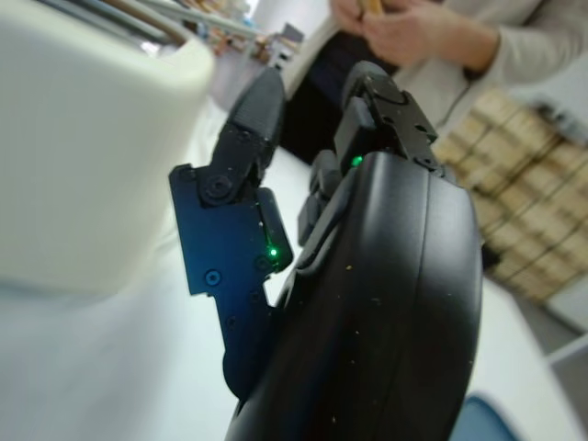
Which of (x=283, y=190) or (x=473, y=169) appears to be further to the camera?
(x=473, y=169)

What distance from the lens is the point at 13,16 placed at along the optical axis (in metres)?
0.088

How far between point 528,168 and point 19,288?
13.938 ft

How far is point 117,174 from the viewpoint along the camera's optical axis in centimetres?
13.6

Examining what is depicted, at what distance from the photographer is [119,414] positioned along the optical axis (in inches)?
6.17

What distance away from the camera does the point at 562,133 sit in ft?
9.645

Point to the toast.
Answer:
[372, 5]

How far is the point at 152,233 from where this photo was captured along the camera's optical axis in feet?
0.617

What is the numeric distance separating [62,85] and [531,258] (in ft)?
14.940

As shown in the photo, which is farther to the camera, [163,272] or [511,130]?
[511,130]

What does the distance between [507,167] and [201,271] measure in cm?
413.4

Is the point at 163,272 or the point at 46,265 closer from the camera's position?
the point at 46,265

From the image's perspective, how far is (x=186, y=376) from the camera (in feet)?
0.613

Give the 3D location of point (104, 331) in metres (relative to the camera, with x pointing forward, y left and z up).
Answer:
(0.184, 0.121, -0.078)

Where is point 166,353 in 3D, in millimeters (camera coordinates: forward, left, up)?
(192, 82, -96)

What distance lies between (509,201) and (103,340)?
4.197 metres

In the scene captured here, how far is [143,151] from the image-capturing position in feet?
0.441

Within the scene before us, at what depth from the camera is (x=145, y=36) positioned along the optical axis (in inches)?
6.94
